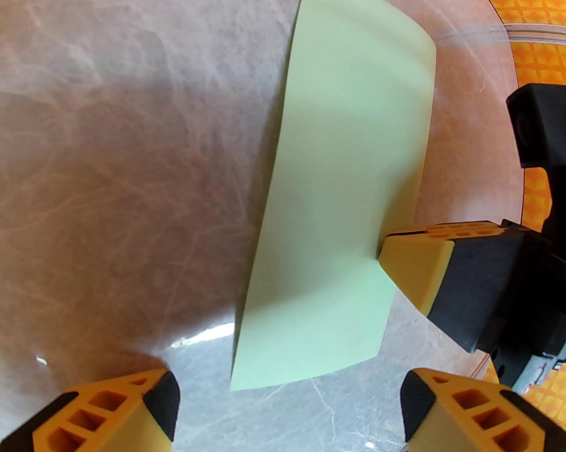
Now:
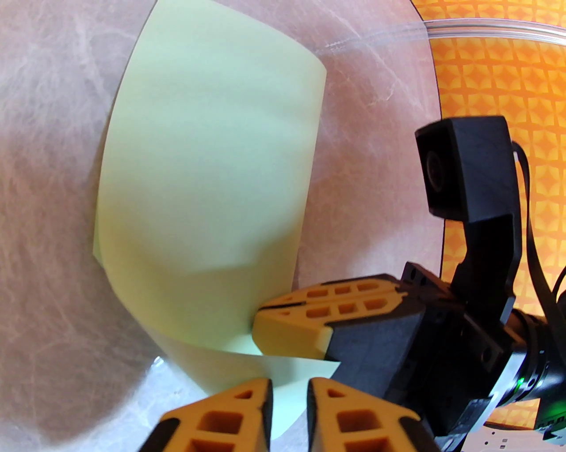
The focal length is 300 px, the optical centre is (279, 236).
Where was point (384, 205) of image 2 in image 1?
[477, 184]
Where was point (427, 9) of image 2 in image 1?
[506, 12]
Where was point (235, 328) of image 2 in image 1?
[365, 251]
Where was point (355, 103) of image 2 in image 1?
[458, 88]
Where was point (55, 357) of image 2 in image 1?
[220, 241]
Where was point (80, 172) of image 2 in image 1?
[274, 87]
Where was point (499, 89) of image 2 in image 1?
out of view
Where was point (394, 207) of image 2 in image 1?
[485, 189]
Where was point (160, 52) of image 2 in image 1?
[327, 17]
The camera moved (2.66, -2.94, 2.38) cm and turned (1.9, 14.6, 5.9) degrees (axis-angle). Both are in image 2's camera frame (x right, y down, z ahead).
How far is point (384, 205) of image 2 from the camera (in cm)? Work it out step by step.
Match in image 1: (477, 184)
Lens distortion: too large to triangulate
Depth: about 24.2 cm
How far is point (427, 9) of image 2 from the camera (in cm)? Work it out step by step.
Match in image 1: (506, 12)
Lens distortion: too large to triangulate
Depth: about 42.2 cm
